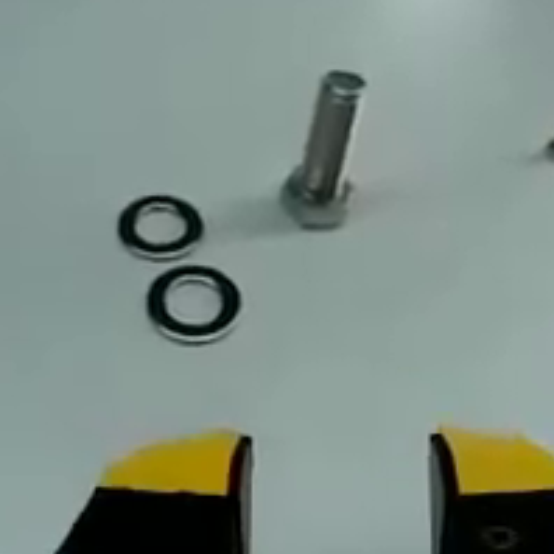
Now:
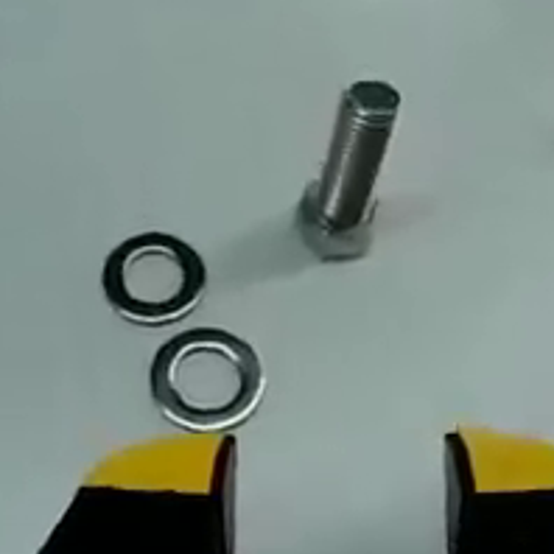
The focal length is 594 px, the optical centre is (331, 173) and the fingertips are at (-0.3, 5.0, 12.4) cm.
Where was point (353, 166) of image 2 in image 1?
[331, 141]
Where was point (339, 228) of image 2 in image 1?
[319, 200]
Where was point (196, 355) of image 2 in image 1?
[188, 285]
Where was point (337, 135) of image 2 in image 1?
[317, 117]
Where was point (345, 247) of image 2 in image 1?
[323, 218]
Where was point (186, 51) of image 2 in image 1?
[202, 68]
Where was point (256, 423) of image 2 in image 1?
[235, 340]
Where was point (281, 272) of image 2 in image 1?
[267, 233]
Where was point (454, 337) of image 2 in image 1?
[412, 298]
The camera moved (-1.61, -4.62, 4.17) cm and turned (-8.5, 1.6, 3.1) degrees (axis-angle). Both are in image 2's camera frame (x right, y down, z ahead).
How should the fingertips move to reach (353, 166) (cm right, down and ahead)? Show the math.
Match in image 1: (331, 141)
Lens distortion: small
Corrected for the turn = (331, 141) rotated by (8.5, -1.6, -3.1) degrees = (310, 52)
Disparity in y = 52 - 166 = -114 px
Pixels from centre = 52 - 173 = -121 px
Depth = (focal length * move down - pixels from centre * move ahead) / disparity = (594 * (-4.62) - (-121) * 4.17) / (-114) = (-2744.28 - (-504.57)) / (-114) = -2239.71 / (-114) = 19.6 cm
Right of the camera = (x - centre x) * depth / focal length = (353 - 331) * 19.6 / 594 = 0.7 cm
Down from the camera = (y - centre y) * depth / focal length = (166 - 173) * 19.6 / 594 = -0.2 cm
From the fingertips = (right, down, depth) - fingertips = (0.7, -0.2, 19.6) - (-0.3, 5.0, 12.4) = (1.0, -5.2, 7.2) cm
Between the fingers? no
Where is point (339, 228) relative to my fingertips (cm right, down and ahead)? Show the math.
Match in image 1: (319, 200)
Lens distortion: small
Corrected for the turn = (319, 200) rotated by (8.5, -1.6, -3.1) degrees = (301, 113)
Disparity in y = 113 - 228 = -115 px
Pixels from centre = 113 - 173 = -60 px
Depth = (focal length * move down - pixels from centre * move ahead) / disparity = (594 * (-4.62) - (-60) * 4.17) / (-115) = (-2744.28 - (-250.2)) / (-115) = -2494.08 / (-115) = 21.7 cm
Right of the camera = (x - centre x) * depth / focal length = (339 - 331) * 21.7 / 594 = 0.3 cm
Down from the camera = (y - centre y) * depth / focal length = (228 - 173) * 21.7 / 594 = 2.0 cm
From the fingertips = (right, down, depth) - fingertips = (0.3, 2.0, 21.7) - (-0.3, 5.0, 12.4) = (0.6, -3.0, 9.3) cm
Between the fingers? no
